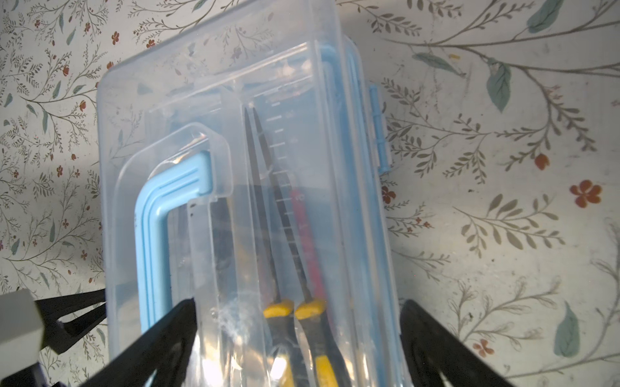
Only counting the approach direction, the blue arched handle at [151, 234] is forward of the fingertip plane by 2.5 cm.
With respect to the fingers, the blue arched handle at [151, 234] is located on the left.
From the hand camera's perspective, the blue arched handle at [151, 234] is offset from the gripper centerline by 2.1 cm up.
